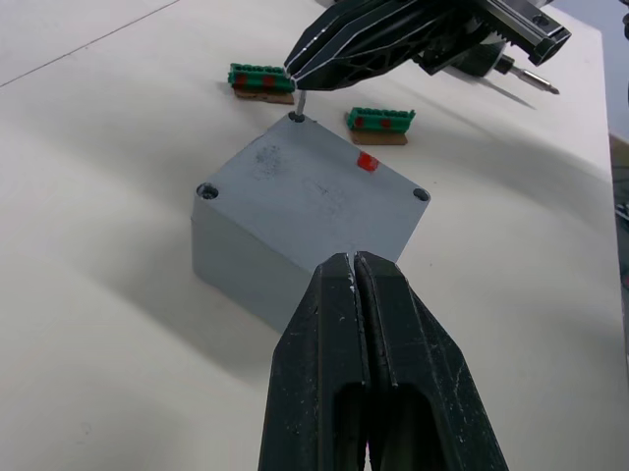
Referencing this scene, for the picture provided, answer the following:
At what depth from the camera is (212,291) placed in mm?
163

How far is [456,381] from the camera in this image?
0.058 m

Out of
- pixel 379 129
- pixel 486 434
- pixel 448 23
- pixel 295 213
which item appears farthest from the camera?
pixel 379 129

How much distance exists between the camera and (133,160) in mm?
192

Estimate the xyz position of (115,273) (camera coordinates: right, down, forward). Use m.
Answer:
(-0.081, 0.016, 0.156)

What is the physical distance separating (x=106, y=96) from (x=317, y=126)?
0.131 metres

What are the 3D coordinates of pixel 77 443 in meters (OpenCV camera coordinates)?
(-0.075, 0.065, 0.119)

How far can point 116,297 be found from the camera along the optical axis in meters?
0.150

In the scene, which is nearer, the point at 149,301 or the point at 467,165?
the point at 149,301

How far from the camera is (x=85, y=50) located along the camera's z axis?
23.1 centimetres

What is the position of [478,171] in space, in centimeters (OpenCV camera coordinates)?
(11.4, -4.4, 26.9)

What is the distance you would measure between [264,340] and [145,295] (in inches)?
2.02

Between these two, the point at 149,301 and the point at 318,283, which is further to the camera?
the point at 149,301

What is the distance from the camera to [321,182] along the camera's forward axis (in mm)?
151

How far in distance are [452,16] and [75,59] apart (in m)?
0.210

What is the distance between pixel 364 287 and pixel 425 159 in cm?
20.2

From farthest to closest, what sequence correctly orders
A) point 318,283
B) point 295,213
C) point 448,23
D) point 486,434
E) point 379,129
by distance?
point 379,129 > point 448,23 > point 295,213 > point 318,283 > point 486,434

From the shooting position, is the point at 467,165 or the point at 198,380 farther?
the point at 467,165

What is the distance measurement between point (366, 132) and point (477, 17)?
0.301 ft

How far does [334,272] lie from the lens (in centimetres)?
7.8

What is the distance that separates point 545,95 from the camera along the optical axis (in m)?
0.370

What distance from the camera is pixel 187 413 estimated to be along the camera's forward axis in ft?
0.438

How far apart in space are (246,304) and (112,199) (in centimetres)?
7.9
